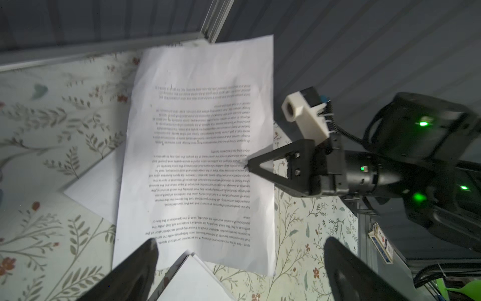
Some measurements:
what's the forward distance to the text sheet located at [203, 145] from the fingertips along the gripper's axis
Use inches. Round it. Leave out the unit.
6
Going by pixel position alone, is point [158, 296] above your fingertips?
no
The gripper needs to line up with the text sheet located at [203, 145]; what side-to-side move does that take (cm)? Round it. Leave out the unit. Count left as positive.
5
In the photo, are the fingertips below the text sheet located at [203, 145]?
yes
